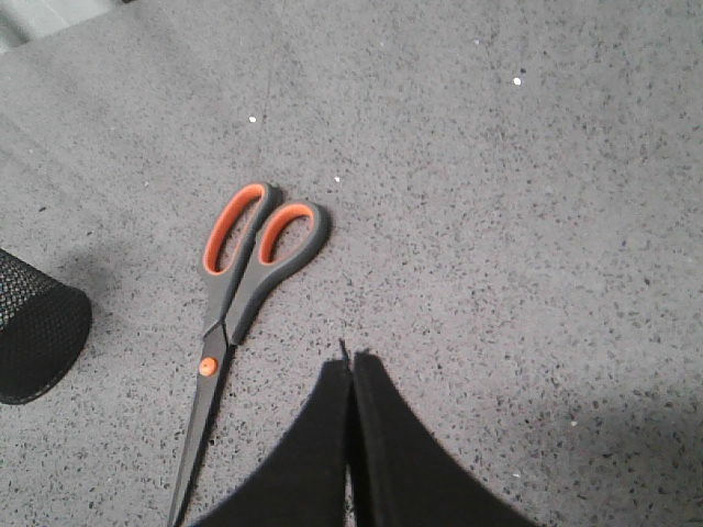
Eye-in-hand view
1. Between the scissors at [236, 286] and pixel [461, 346], which is nearer the lens?
pixel [461, 346]
2. Find the distance between pixel [173, 206] and the camera. (Unit: cm) Number only.
38.0
3. how far pixel [647, 368] from the scissors at [236, 286]
(Unit: cm) Number only.
20.8
4. Give me the range from the camera to pixel [129, 412]. (Unit: cm) Number only.
30.1
